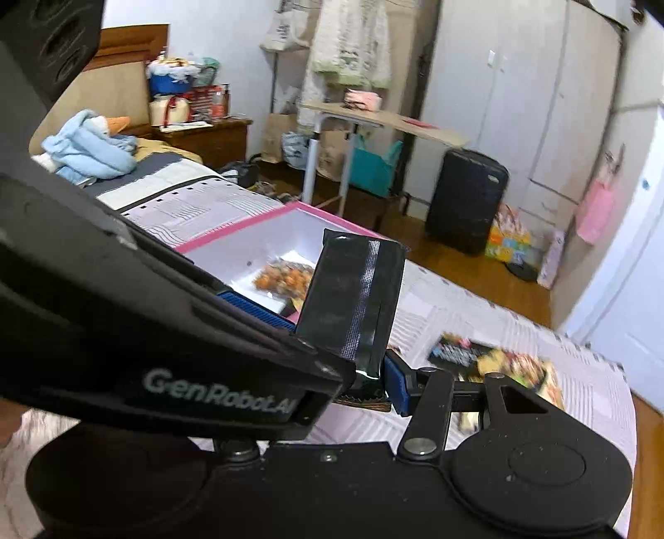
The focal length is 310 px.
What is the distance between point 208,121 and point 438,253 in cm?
134.4

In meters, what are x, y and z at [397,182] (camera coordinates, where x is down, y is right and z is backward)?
(-0.649, 0.436, -1.811)

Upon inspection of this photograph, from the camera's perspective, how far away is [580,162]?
118.6 centimetres

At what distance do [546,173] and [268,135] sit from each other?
5.711 feet

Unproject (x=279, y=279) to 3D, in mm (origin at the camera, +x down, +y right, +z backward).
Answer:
(-13, -78, -502)

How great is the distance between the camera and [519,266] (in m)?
1.59

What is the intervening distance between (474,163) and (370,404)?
1.54 meters

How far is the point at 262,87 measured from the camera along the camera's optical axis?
1.70m

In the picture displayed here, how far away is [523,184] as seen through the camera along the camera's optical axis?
4.732 feet

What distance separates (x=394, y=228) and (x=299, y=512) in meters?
1.77

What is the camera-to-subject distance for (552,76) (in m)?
1.02

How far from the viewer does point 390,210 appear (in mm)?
1914

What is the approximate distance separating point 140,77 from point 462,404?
5.185 ft

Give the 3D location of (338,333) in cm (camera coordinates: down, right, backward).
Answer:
(2.2, 0.5, -15.0)

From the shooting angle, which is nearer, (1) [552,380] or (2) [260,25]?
(1) [552,380]

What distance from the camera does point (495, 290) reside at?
1404mm

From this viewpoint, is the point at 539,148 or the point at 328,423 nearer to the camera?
the point at 328,423

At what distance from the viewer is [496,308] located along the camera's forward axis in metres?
0.57

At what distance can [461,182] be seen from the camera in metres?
1.42

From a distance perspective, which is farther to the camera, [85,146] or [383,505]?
[85,146]

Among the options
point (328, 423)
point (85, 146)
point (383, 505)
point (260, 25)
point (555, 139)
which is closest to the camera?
point (383, 505)

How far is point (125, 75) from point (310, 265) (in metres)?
1.27

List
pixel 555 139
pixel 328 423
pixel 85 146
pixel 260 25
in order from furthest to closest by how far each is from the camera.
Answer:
pixel 260 25, pixel 555 139, pixel 85 146, pixel 328 423
